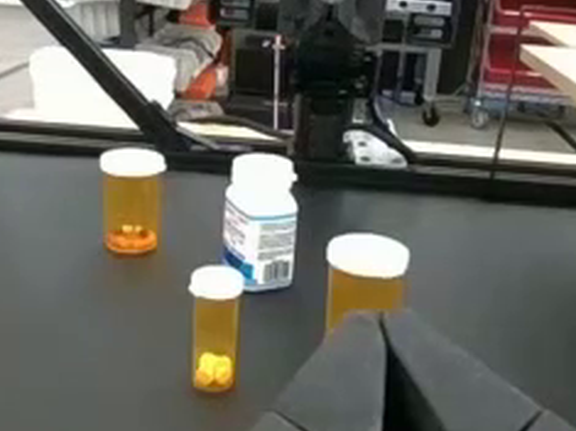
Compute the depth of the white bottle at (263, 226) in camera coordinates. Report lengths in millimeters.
514 millimeters

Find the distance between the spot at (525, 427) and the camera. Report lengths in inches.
2.7 inches

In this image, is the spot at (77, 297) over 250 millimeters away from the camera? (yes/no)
yes

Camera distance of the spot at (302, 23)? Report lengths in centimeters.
56.2 centimeters

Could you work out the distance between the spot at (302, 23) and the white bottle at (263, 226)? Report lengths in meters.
0.154 meters

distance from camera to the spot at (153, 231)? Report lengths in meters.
0.582 meters

